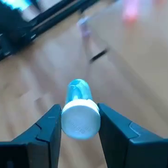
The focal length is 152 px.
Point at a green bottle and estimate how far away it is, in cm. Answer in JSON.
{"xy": [77, 108], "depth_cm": 9.4}
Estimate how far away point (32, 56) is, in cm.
51.8
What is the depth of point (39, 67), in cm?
49.0
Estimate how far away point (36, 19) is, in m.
0.563
